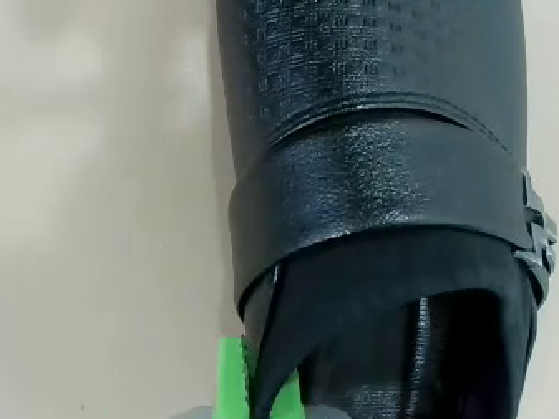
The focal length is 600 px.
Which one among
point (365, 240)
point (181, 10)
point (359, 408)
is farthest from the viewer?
point (181, 10)

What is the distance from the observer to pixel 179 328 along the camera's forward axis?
203 mm

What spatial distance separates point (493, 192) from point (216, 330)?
121 millimetres

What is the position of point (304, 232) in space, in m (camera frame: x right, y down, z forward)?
(0.005, 0.004, 0.111)

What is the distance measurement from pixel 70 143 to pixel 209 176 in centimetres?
4.5

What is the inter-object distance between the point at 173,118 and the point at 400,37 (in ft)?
0.276

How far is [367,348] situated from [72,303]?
104 millimetres

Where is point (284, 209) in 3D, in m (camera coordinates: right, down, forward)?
(0.001, 0.000, 0.116)

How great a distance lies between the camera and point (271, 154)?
4.77 inches

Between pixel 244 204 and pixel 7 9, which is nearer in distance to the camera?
pixel 244 204

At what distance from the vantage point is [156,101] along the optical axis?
7.05 inches

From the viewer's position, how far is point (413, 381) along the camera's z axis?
0.142 metres

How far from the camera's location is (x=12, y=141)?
0.571 feet

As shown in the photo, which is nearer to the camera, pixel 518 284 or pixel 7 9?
pixel 518 284

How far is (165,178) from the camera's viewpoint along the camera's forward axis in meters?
0.187

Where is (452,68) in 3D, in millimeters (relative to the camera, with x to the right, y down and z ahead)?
(38, -30, 124)

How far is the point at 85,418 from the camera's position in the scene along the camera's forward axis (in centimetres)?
20.8

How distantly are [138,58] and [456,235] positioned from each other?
0.368ft

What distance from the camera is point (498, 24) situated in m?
0.136

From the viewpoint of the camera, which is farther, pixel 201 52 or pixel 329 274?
pixel 201 52

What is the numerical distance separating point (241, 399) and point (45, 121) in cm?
10.7

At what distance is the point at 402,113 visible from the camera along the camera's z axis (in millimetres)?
116

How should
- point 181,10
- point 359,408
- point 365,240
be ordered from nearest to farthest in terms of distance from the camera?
point 365,240 → point 359,408 → point 181,10
